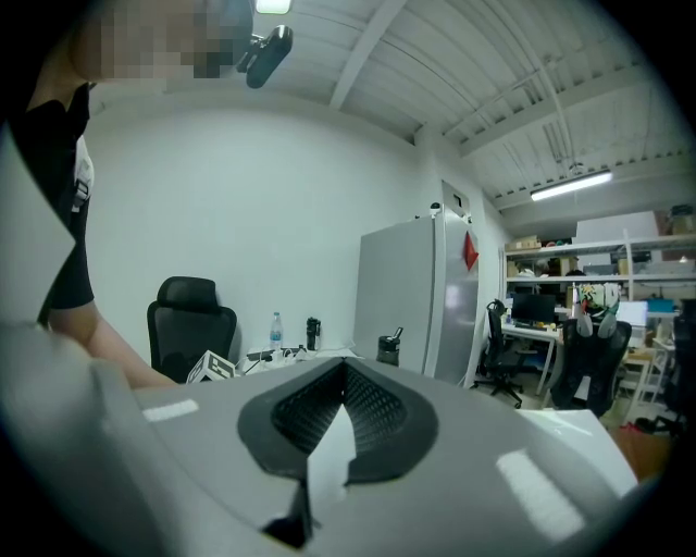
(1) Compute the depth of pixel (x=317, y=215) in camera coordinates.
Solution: It's roughly 101.6 centimeters from the lens.
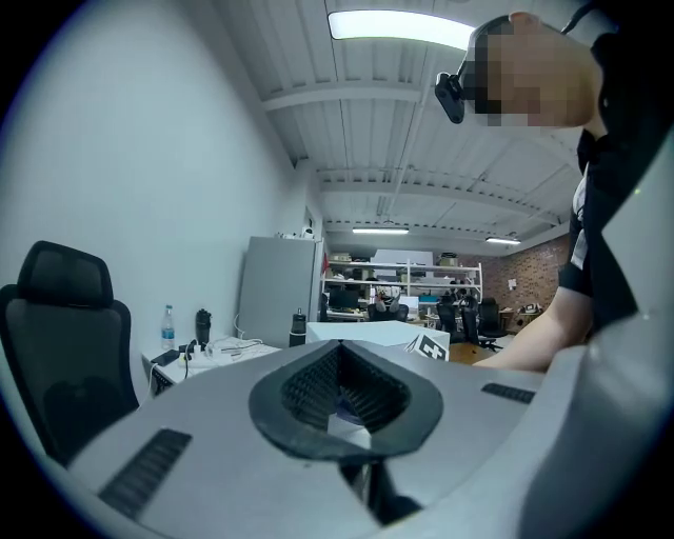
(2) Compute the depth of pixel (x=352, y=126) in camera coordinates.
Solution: It's roughly 146.2 centimeters from the lens.
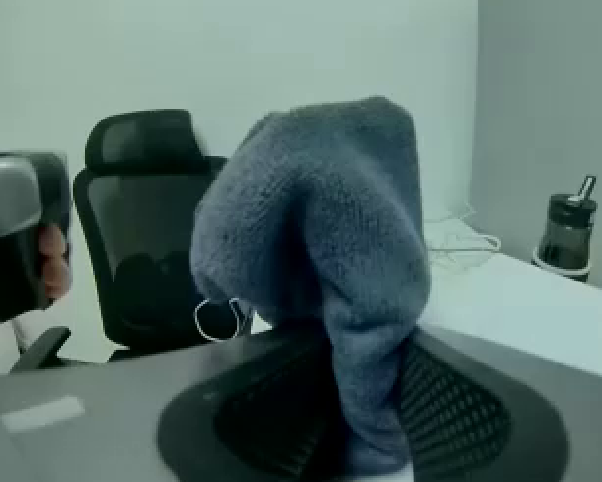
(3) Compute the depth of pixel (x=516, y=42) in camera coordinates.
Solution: It's roughly 47.8 centimeters from the lens.
